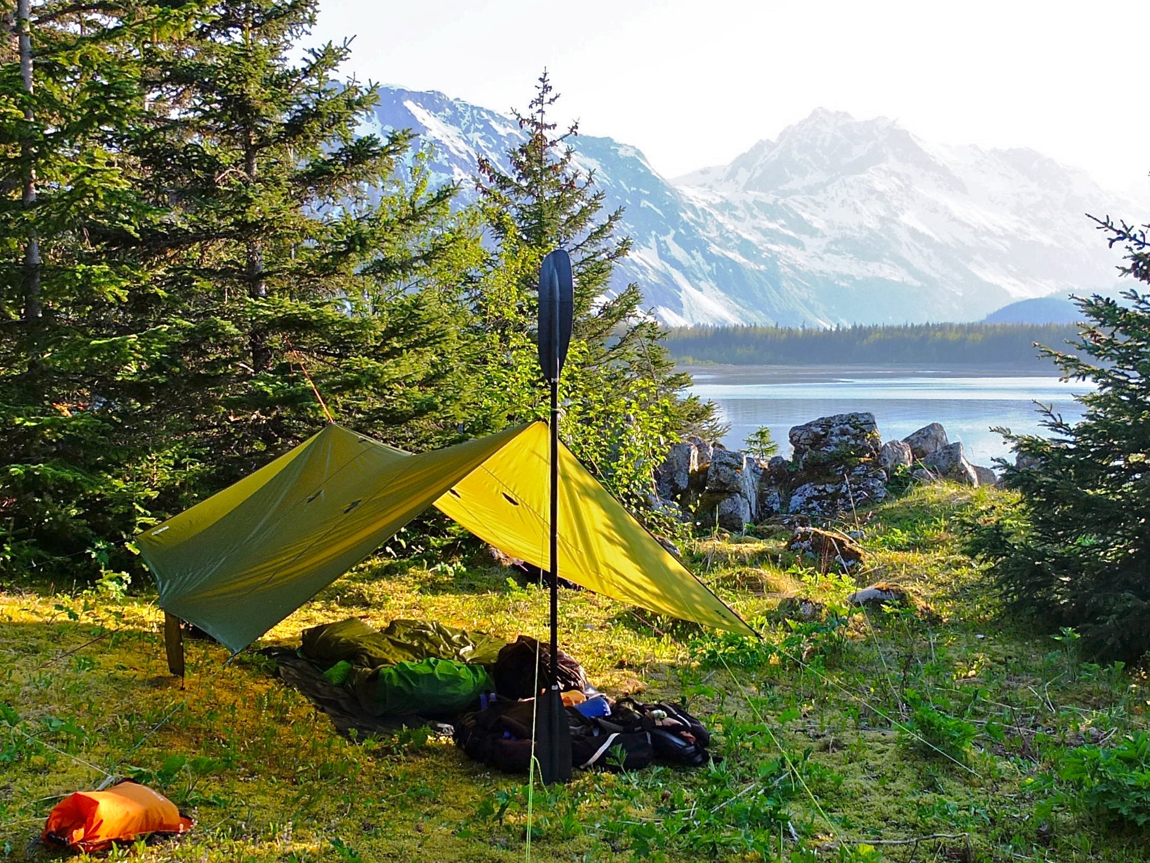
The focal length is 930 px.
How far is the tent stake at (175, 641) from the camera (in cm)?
564.8
